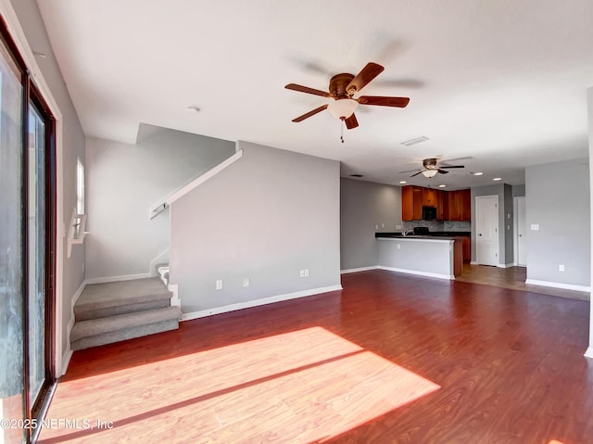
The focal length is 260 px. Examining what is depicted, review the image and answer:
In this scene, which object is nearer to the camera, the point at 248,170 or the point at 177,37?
the point at 177,37

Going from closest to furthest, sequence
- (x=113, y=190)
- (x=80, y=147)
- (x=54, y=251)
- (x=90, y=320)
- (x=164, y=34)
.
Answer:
1. (x=164, y=34)
2. (x=54, y=251)
3. (x=90, y=320)
4. (x=80, y=147)
5. (x=113, y=190)

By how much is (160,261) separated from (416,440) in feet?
13.8

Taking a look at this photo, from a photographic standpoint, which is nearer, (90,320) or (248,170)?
(90,320)

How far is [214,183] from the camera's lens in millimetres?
3727

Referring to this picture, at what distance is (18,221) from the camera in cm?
149

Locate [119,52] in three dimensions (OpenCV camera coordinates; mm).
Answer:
(-1305, -1247, 1934)

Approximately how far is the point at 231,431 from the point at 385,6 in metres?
2.67

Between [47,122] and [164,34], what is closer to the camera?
[164,34]

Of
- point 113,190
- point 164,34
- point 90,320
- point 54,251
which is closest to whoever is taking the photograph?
point 164,34

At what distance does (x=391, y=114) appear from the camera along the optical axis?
9.66 ft

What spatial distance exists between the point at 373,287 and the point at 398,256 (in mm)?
2190

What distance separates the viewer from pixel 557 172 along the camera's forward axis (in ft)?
16.6

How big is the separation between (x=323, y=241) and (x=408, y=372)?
2.80m

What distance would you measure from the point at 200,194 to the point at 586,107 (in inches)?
174

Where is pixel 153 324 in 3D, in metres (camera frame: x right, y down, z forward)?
(-1.66, 1.19, 3.05)

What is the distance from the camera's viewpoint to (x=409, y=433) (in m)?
1.58

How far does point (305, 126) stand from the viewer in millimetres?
3336

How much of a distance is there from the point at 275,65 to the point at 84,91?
1.93 meters

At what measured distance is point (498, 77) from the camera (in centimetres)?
220

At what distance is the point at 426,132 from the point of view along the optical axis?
3.53 meters

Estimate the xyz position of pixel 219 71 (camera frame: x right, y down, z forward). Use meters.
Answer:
(-0.64, -1.24, 2.18)

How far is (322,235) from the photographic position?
483 centimetres
